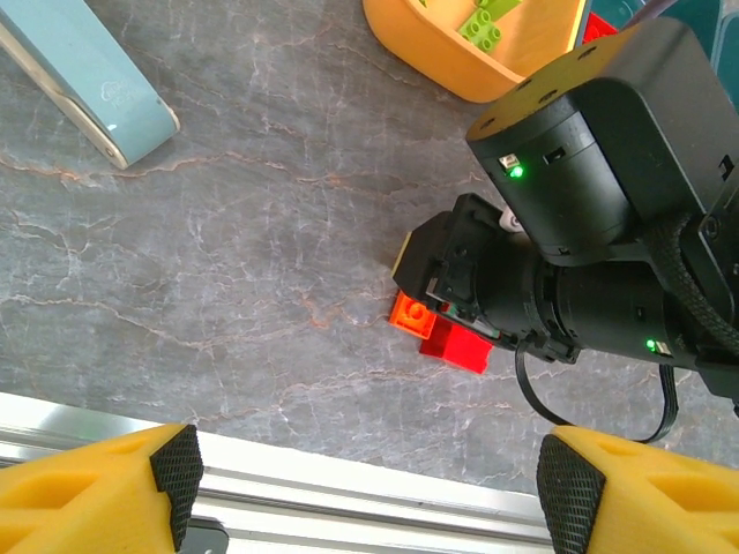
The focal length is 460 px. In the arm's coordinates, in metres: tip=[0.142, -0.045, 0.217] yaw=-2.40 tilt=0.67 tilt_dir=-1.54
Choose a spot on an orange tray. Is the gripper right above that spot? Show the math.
Orange tray: pixel (539, 29)
Spot straight below the gripper: (216, 346)
Offset right in the picture ≈ 0.252 m
Offset up in the picture ≈ 0.250 m
Picture right, in the arm's axes = (cos(yaw), sin(yaw)) = (cos(-2.40), sin(-2.40)) = (-0.737, -0.675)
Picture up, in the arm's axes = (-sin(yaw), cos(yaw)) = (0.675, -0.737)
Move = offset right * picture right + offset up * picture up = 0.252 * (-0.737, -0.675) + 0.250 * (0.675, -0.737) = (-0.017, -0.354) m
New position = tip + move = (0.142, -0.045) + (-0.017, -0.354) = (0.125, -0.399) m
Distance to move = sqrt((-0.017)^2 + (-0.354)^2) = 0.354 m
Lined up (within 0.02 m)? 0.354 >= 0.02, so no
